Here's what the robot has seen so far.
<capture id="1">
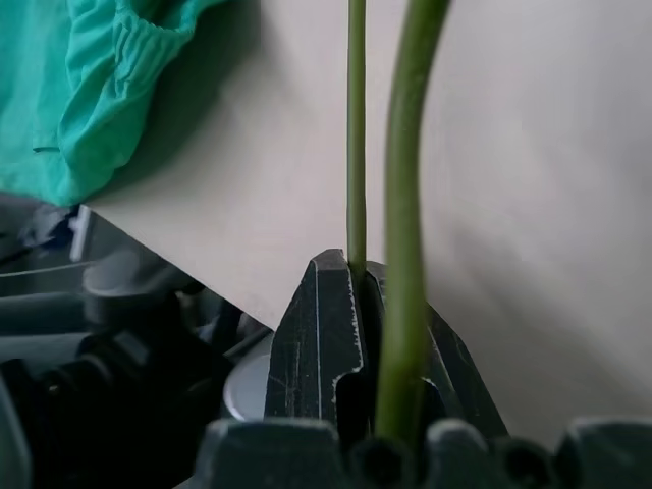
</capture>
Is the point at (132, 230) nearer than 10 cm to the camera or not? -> no
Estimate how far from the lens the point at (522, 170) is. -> about 10.6 cm
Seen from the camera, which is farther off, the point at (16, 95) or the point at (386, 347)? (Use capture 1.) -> the point at (16, 95)
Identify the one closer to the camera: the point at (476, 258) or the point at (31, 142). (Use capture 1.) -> the point at (476, 258)
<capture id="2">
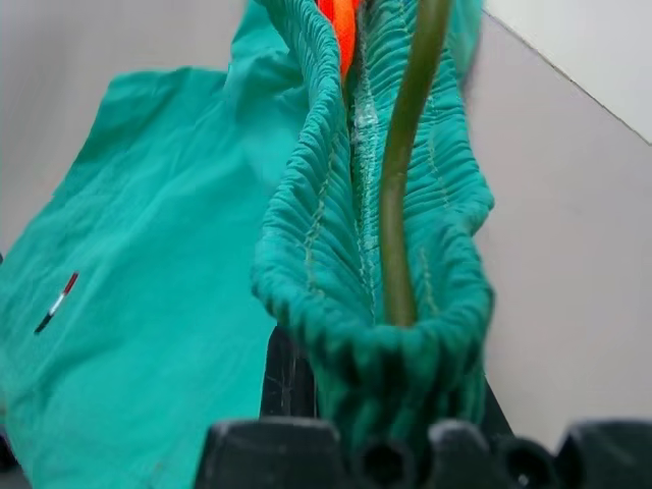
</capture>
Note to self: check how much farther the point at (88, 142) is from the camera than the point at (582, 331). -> about 5.3 cm
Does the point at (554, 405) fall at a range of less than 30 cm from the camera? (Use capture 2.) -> yes
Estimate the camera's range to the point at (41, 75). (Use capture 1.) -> about 24.9 cm
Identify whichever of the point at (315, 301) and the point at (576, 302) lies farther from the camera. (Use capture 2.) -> the point at (576, 302)
